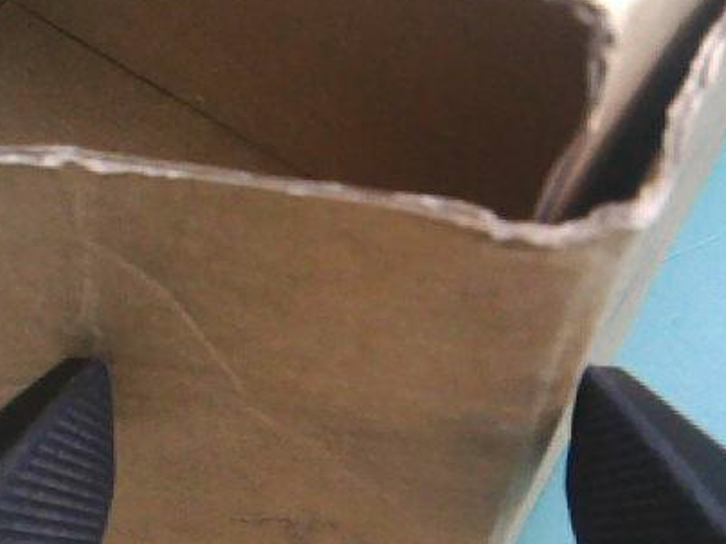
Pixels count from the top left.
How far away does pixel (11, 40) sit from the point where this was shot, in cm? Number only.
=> 34.7
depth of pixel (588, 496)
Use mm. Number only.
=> 117
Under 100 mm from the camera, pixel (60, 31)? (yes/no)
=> no
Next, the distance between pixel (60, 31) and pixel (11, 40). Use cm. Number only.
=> 2.1
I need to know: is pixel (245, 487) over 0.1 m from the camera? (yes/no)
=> yes
